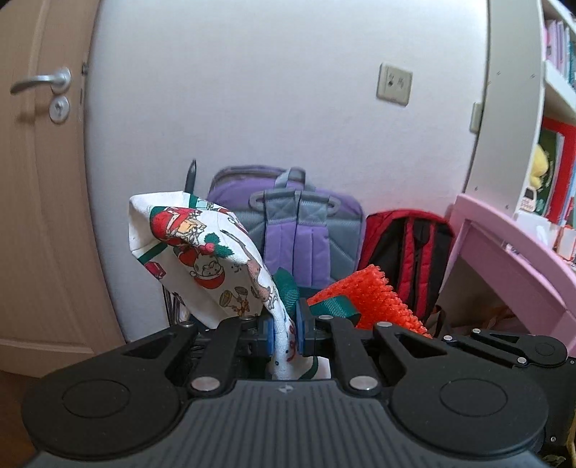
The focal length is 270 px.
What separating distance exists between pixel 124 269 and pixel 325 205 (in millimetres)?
596

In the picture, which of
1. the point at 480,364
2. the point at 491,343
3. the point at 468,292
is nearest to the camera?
the point at 480,364

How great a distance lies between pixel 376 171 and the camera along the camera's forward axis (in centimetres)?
61.0

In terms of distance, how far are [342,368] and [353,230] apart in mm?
439

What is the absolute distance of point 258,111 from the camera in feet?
1.743

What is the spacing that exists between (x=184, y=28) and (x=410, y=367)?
655 mm

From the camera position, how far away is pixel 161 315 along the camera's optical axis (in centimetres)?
76.4

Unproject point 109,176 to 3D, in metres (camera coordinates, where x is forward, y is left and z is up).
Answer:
(0.553, 0.433, 0.155)

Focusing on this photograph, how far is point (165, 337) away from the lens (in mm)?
84

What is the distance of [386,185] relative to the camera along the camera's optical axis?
2.055 feet

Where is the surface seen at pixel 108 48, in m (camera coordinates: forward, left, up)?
(0.397, 0.404, 0.440)

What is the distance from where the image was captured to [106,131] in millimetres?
499

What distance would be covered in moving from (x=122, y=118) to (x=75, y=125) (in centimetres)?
12.2

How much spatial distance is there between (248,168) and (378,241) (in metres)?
0.340

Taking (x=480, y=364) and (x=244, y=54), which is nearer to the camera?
(x=480, y=364)

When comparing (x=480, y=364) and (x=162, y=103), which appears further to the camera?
(x=162, y=103)

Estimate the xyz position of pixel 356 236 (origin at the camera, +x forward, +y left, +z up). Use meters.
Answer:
(0.494, -0.134, 0.007)

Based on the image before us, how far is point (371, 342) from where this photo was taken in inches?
3.43

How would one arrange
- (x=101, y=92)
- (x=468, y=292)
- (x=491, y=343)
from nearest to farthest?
(x=491, y=343)
(x=101, y=92)
(x=468, y=292)

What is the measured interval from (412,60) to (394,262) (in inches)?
19.75

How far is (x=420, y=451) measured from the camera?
0.112 ft

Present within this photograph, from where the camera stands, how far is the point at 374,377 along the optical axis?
6.1 centimetres
